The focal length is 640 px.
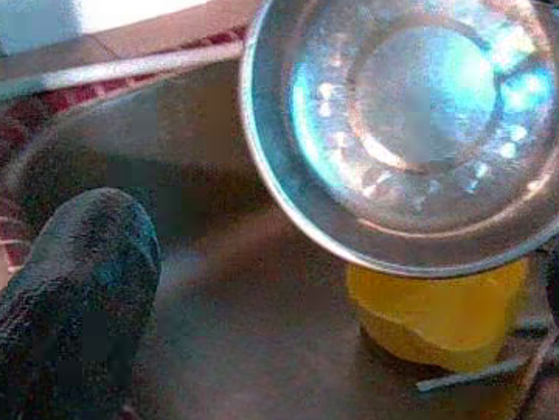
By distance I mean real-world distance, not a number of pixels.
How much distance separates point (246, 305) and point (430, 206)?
0.189 m

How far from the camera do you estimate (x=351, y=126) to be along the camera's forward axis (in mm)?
295

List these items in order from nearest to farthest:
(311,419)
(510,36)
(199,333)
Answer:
(510,36) → (311,419) → (199,333)

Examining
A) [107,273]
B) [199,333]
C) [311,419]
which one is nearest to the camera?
[107,273]

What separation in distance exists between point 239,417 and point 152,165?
0.549ft

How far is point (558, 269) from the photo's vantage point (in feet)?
0.319

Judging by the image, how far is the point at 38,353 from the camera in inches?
2.63

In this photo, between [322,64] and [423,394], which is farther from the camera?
[423,394]

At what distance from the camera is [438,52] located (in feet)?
0.931

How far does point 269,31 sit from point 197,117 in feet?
0.509

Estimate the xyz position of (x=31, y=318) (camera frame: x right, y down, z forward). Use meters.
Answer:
(-0.027, 0.012, 0.071)

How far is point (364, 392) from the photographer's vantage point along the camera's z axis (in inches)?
15.01

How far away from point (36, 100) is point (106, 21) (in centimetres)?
10.7

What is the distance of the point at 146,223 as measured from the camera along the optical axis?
0.101 m

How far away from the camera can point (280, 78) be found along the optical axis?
0.288 m

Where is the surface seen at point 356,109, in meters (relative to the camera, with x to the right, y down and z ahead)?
(0.036, -0.047, 0.294)

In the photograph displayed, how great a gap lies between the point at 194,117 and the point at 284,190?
0.162m

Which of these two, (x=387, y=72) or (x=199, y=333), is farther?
(x=199, y=333)

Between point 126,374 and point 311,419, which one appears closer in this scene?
point 126,374

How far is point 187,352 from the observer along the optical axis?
41.3cm

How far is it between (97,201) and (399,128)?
0.216 metres

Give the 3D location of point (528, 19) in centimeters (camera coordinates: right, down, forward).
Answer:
(10.9, -8.3, 26.9)

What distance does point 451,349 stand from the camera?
0.323m
